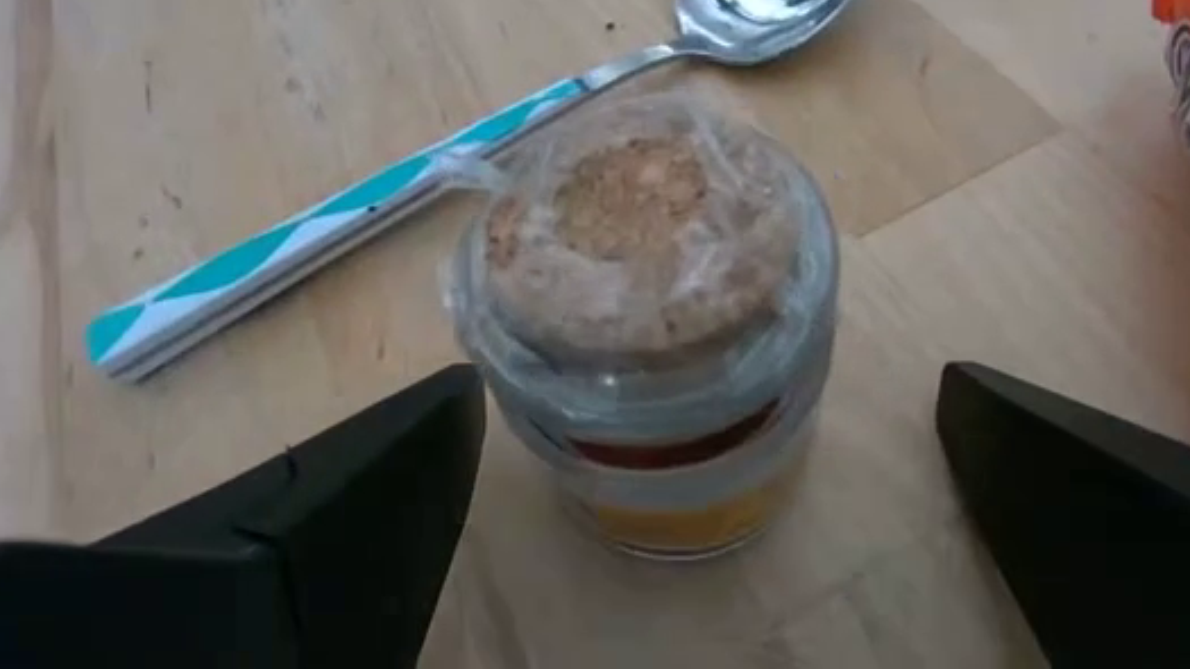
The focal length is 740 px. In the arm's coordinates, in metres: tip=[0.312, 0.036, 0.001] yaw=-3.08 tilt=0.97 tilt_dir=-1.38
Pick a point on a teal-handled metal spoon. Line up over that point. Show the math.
Teal-handled metal spoon: pixel (497, 123)
Going straight down, the gripper lands at: (708, 390)
Gap right in the picture ≈ -0.040 m
Gap up in the picture ≈ 0.058 m
Picture right, in the arm's axes = (cos(yaw), sin(yaw)) = (cos(-3.08), sin(-3.08)) = (-0.998, -0.062)
Picture up, in the arm's axes = (-sin(yaw), cos(yaw)) = (0.062, -0.998)
Move = gap right × picture right + gap up × picture up = -0.040 × (-0.998, -0.062) + 0.058 × (0.062, -0.998) = (0.044, -0.055) m
Goal = tip + move = (0.312, 0.036) + (0.044, -0.055) = (0.356, -0.019) m
Distance to move = √(0.044² + (-0.055)²) = 0.070 m
Already lined up (within 0.02 m)? 0.070 ≥ 0.02, so no
